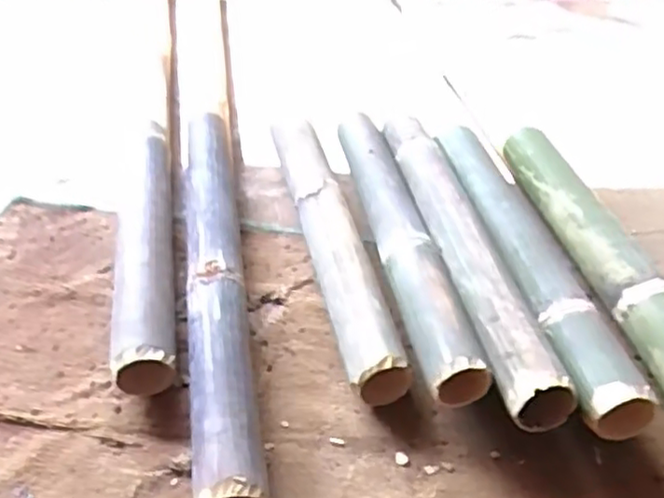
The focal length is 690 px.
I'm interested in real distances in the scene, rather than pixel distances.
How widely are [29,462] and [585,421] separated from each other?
0.529 metres

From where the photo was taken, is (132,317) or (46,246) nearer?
(132,317)

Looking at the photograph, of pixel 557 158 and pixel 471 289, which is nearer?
pixel 471 289

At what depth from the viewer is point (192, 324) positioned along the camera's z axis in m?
0.722

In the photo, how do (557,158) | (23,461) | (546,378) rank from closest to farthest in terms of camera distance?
1. (546,378)
2. (23,461)
3. (557,158)

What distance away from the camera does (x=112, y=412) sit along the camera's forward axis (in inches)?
28.04

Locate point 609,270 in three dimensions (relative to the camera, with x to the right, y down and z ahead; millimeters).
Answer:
(299, 24, 733)

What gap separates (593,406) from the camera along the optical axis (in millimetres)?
610

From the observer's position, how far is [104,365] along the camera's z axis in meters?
0.761

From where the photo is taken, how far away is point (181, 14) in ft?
5.803

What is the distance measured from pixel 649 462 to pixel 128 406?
51.5cm

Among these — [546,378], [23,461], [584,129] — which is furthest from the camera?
[584,129]

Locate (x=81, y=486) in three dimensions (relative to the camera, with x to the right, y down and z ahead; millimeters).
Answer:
(-236, 224, 654)

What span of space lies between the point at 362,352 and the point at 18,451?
0.354 metres

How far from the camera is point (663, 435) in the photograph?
2.144 ft

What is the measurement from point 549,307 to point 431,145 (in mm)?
306

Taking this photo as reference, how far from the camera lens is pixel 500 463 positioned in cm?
64.7

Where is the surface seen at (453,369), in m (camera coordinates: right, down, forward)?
(0.111, 0.110, 0.625)

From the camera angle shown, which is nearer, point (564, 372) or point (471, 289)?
point (564, 372)

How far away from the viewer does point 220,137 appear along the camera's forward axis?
1.011 metres

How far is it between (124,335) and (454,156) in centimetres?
48.1

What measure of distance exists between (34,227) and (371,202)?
467 millimetres

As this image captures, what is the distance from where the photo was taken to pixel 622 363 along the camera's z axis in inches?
24.69
